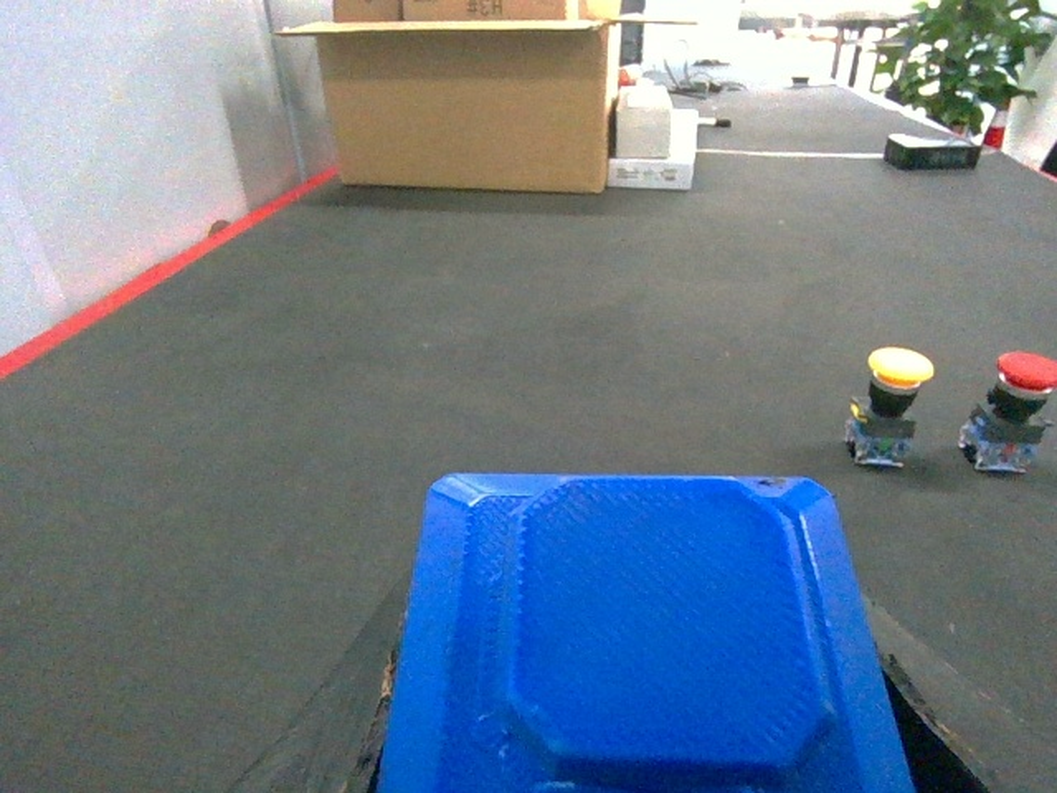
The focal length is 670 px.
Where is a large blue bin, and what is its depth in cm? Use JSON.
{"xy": [615, 635], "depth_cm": 6.4}
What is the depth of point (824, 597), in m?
0.067
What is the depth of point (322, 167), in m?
1.280
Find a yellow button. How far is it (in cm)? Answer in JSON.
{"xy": [900, 367], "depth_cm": 43.6}
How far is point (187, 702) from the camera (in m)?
0.331
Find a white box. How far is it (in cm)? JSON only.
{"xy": [644, 106], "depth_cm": 107.3}
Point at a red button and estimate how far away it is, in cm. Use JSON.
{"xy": [1026, 370], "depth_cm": 43.0}
